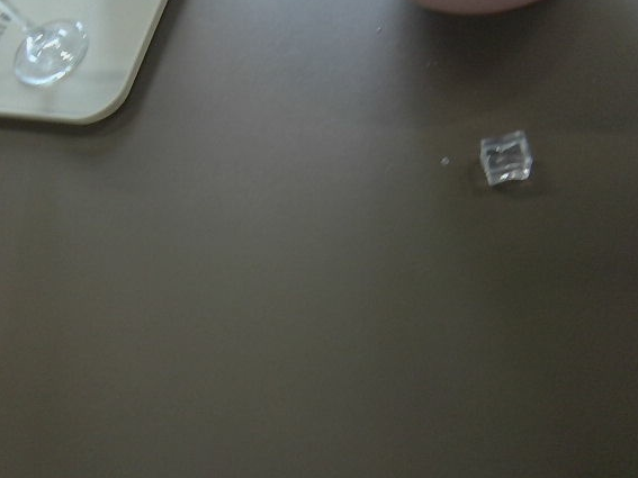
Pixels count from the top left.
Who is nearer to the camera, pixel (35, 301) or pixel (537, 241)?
Pixel (537, 241) sits closer.
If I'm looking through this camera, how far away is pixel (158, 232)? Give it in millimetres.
348 mm from the camera.
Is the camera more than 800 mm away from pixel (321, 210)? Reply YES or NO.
NO
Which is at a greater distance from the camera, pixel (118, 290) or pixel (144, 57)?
Probably pixel (144, 57).
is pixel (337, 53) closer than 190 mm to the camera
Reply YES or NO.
NO
